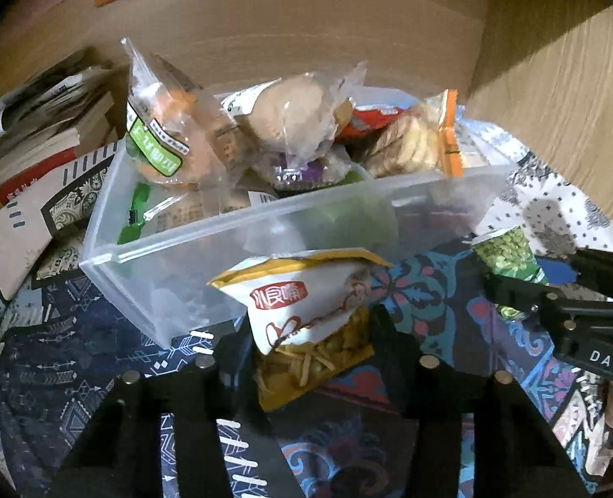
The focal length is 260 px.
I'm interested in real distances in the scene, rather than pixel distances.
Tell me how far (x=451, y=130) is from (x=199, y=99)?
4.66 inches

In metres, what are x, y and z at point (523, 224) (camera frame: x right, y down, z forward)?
(0.223, -0.025, 0.200)

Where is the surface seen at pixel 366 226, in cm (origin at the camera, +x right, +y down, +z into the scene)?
(2.6, -1.0, 11.3)

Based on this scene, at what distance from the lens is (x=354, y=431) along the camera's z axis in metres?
0.094

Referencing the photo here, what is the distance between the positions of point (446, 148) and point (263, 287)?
0.104 metres

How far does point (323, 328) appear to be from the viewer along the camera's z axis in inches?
3.72

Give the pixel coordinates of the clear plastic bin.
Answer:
(241, 243)

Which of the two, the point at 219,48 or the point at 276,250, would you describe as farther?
the point at 219,48

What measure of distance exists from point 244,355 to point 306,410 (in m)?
0.045

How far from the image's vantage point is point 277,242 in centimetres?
9.6

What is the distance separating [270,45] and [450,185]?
241 millimetres

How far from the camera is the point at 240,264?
0.094 m

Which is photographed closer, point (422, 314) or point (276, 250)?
point (276, 250)

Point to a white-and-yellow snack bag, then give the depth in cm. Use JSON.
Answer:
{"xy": [307, 309], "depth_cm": 9.0}

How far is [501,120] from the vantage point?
0.277 metres

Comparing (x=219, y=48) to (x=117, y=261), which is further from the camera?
(x=219, y=48)

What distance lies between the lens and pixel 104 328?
11.6 cm

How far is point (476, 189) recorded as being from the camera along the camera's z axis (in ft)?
0.436

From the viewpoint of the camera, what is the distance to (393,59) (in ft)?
0.851
